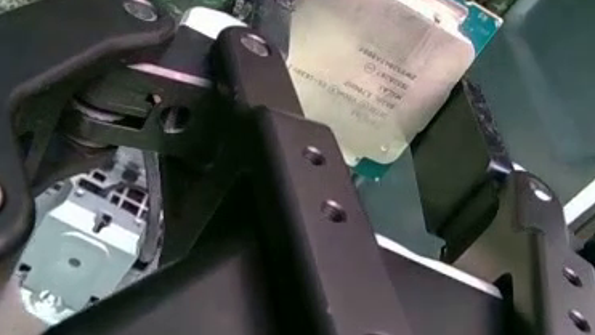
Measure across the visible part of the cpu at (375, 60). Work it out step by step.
Actual span ~ 4.3 cm
Edges: (292, 8), (443, 103)
Apparent span = sqrt((443 - 292)**2 + (103 - 8)**2) = 178 px
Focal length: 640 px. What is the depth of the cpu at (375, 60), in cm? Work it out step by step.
Depth = focal length * actual span / apparent span = 640 * 4.3 / 178 = 15.5 cm
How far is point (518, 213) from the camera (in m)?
0.113
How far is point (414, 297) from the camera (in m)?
0.086
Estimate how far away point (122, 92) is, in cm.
10.3
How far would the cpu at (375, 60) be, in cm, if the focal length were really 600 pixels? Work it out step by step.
Depth = focal length * actual span / apparent span = 600 * 4.3 / 178 = 14.5 cm
